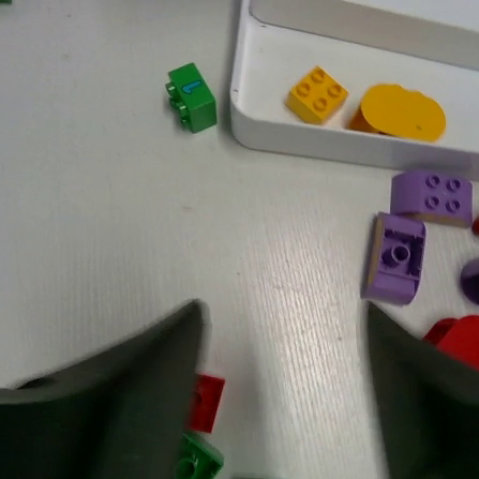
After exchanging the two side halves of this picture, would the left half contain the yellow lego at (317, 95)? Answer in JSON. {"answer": "yes"}
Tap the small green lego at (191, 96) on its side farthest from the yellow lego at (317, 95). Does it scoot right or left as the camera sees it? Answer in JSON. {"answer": "right"}
